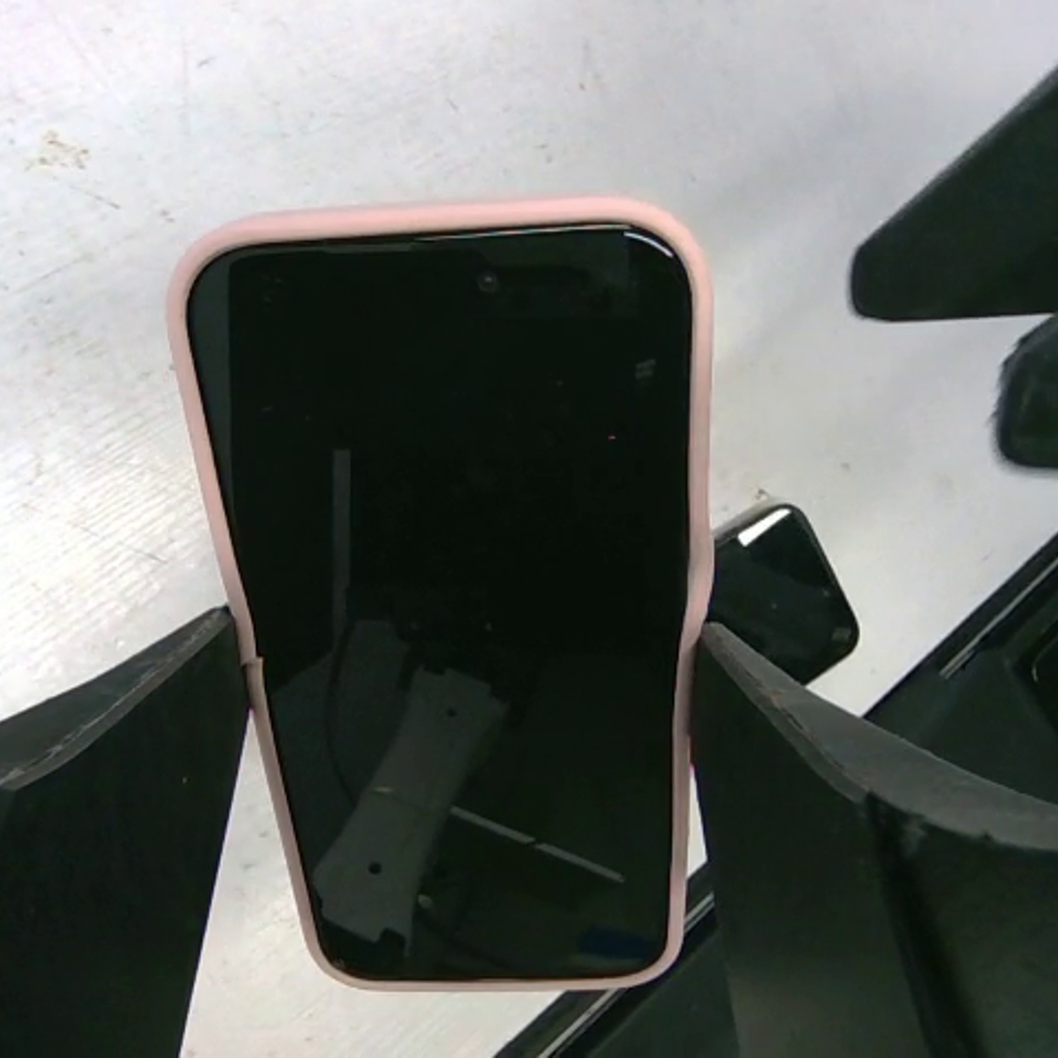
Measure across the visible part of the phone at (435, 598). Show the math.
Real size ≈ 7.5 cm
Endpoints: (230, 605), (709, 589)
Apparent size = sqrt((709 - 230)^2 + (605 - 589)^2) = 479 px
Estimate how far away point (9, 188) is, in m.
0.282
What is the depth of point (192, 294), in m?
0.118
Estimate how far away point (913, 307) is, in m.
0.167
